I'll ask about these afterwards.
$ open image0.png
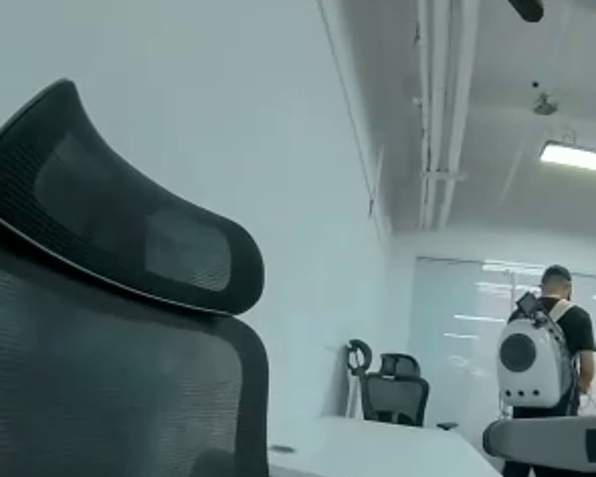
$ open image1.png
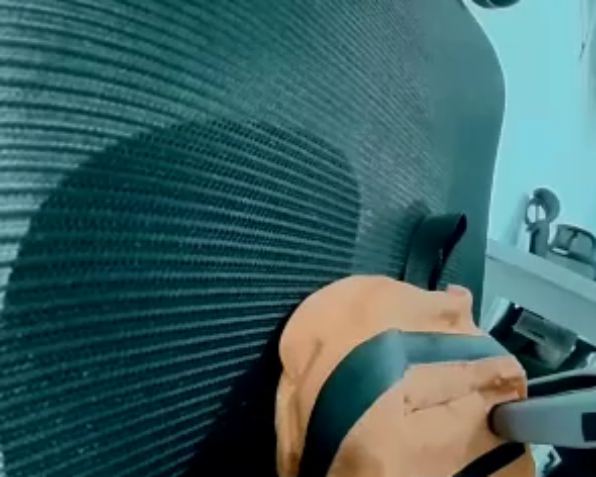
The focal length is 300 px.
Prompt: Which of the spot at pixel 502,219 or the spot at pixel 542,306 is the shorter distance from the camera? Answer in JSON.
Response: {"result": "spot at pixel 542,306"}

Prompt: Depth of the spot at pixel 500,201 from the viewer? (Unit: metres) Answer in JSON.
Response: {"result_m": 0.97}

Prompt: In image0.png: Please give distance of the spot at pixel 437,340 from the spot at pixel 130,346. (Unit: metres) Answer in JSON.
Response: {"result_m": 3.15}

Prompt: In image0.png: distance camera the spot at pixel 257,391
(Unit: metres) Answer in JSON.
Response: {"result_m": 0.46}

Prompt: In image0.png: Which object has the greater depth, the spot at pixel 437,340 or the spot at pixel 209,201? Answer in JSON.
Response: {"result": "spot at pixel 437,340"}

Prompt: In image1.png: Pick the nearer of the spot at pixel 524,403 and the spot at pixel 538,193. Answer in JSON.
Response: {"result": "spot at pixel 524,403"}

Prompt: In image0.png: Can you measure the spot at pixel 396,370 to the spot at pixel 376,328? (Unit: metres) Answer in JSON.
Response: {"result_m": 0.67}

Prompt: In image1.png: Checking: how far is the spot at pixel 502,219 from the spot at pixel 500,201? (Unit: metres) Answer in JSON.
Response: {"result_m": 0.13}

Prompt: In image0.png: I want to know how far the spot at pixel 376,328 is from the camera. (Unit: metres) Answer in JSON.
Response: {"result_m": 2.51}

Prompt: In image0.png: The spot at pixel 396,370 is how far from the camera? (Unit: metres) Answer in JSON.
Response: {"result_m": 1.85}

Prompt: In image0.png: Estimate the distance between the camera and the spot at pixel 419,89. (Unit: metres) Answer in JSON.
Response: {"result_m": 2.83}

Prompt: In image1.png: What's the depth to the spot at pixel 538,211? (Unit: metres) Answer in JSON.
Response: {"result_m": 1.22}

